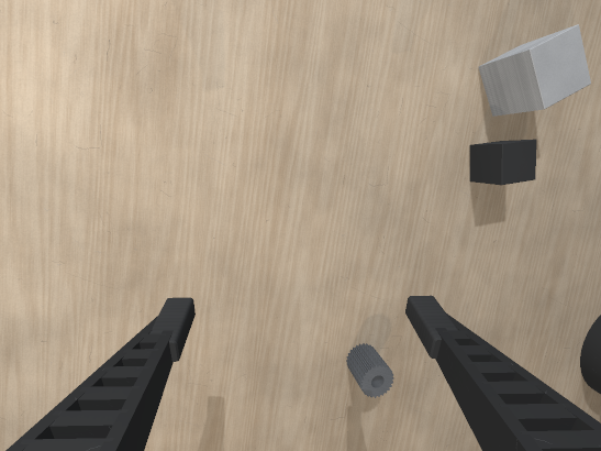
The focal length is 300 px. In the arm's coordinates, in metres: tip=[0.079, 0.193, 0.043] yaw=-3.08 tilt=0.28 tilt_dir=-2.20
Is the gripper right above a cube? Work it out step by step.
Cube: at (503, 162)
Where the gripper would land: (267, 242)
Error right in the picture ≈ 0.140 m
Error up in the picture ≈ 0.048 m
Picture right, in the arm's axes = (cos(yaw), sin(yaw)) = (cos(-3.08), sin(-3.08)) = (-0.998, -0.062)
Picture up, in the arm's axes = (-sin(yaw), cos(yaw)) = (0.062, -0.998)
Move = error right * picture right + error up * picture up = 0.140 * (-0.998, -0.062) + 0.048 * (0.062, -0.998) = (-0.137, -0.057) m
Target = tip + move = (0.079, 0.193) + (-0.137, -0.057) = (-0.058, 0.136) m
Length of the move = sqrt((-0.137)^2 + (-0.057)^2) = 0.148 m
Lined up (within 0.02 m)? 0.148 >= 0.02, so no
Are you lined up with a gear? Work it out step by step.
Gear: at (369, 367)
Where the gripper would land: (267, 242)
Error right in the picture ≈ 0.061 m
Error up in the picture ≈ -0.079 m
Picture right, in the arm's axes = (cos(yaw), sin(yaw)) = (cos(-3.08), sin(-3.08)) = (-0.998, -0.062)
Picture up, in the arm's axes = (-sin(yaw), cos(yaw)) = (0.062, -0.998)
Move = error right * picture right + error up * picture up = 0.061 * (-0.998, -0.062) + (-0.079) * (0.062, -0.998) = (-0.066, 0.075) m
Target = tip + move = (0.079, 0.193) + (-0.066, 0.075) = (0.013, 0.268) m
Length of the move = sqrt((-0.066)^2 + 0.075^2) = 0.100 m
Lined up (within 0.02 m)? 0.100 >= 0.02, so no
